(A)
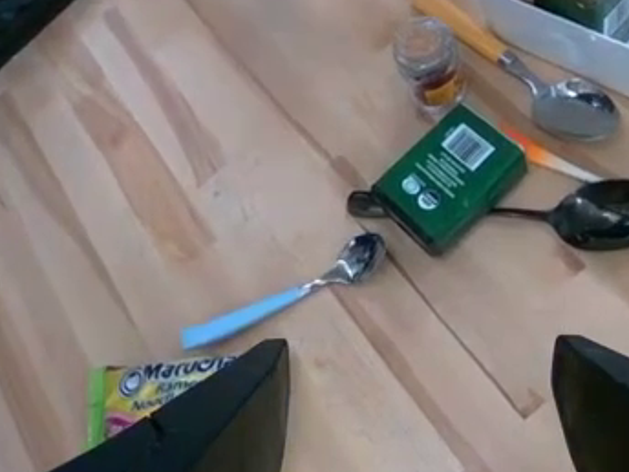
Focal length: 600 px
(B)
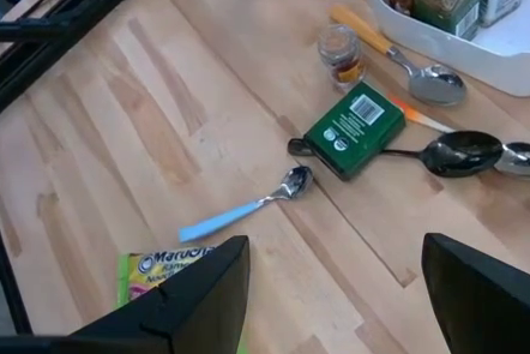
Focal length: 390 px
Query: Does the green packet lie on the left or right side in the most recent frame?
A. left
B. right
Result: A
